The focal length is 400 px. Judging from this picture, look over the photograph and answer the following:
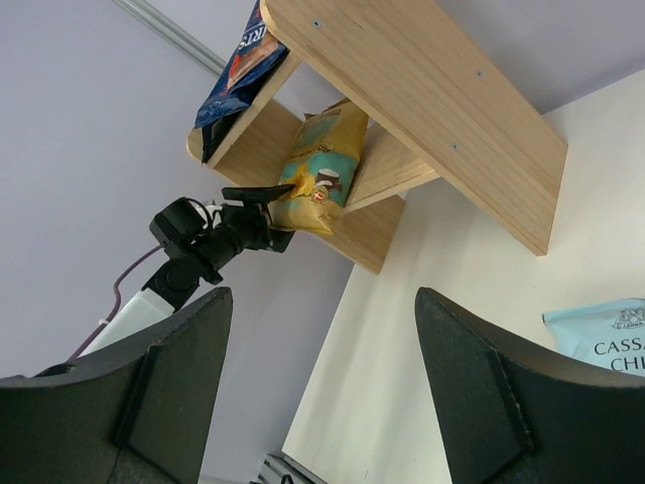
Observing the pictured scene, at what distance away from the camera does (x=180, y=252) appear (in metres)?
0.55

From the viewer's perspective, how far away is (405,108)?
0.45m

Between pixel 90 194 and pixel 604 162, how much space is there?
2.867 feet

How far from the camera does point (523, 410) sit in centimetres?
7.0

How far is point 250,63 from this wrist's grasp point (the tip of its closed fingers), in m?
0.39

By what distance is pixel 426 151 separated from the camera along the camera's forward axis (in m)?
0.45

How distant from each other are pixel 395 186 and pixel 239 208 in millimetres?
266

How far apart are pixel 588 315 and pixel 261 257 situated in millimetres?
674

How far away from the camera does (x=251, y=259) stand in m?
0.90

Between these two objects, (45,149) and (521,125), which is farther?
(45,149)

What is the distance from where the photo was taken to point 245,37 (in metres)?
0.49

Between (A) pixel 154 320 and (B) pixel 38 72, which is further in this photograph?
(B) pixel 38 72

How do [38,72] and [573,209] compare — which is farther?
[38,72]

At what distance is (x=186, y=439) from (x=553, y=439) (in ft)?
0.28

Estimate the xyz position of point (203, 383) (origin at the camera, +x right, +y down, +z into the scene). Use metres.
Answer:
(-0.037, 0.041, 0.116)

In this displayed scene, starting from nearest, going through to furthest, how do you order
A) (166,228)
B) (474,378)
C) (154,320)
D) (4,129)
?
(474,378), (154,320), (166,228), (4,129)

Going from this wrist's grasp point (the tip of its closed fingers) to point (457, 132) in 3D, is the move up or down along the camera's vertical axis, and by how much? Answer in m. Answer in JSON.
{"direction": "up", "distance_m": 0.159}

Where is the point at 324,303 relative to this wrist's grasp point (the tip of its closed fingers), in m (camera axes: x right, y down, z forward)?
(-0.004, 0.121, 0.833)

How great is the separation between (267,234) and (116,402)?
0.62 m

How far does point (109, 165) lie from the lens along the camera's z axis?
78.4 centimetres

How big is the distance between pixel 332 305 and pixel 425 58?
0.65 m

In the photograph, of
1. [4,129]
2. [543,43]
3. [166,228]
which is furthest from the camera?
[4,129]

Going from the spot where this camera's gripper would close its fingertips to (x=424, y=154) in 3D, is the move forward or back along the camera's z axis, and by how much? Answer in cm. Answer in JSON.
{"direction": "forward", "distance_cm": 30.8}

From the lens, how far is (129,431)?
0.07 metres

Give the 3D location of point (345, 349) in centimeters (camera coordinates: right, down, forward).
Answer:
(3.9, 21.7, 83.1)

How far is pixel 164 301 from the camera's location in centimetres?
52.5

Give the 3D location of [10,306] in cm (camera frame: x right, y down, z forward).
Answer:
(-55.0, 10.4, 67.9)
